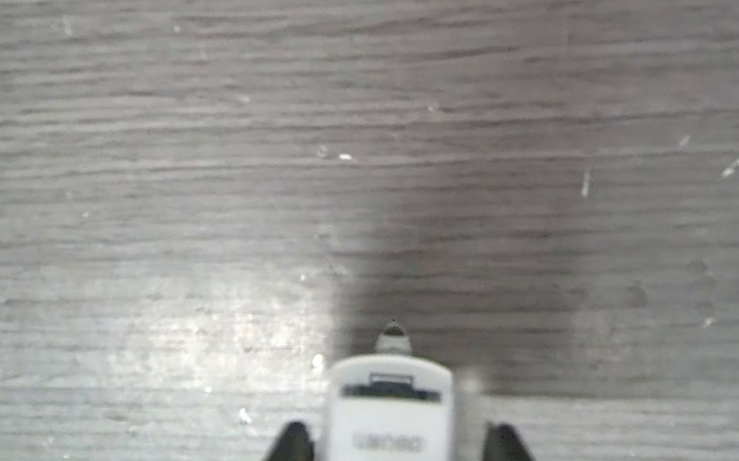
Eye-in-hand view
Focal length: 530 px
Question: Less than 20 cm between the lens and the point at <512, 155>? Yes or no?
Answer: yes

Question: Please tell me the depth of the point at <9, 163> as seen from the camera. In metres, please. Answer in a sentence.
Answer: The distance between the lens and the point at <9, 163> is 0.106 m.

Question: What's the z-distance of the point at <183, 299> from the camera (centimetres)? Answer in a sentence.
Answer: The z-distance from the camera to the point at <183, 299> is 11.1 cm.

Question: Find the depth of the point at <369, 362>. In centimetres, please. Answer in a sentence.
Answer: The point at <369, 362> is at a depth of 9.0 cm.

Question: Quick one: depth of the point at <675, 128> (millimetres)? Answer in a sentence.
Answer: The point at <675, 128> lies at roughly 81 mm from the camera.

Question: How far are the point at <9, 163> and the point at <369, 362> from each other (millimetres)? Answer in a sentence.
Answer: The point at <9, 163> and the point at <369, 362> sit about 76 mm from each other.

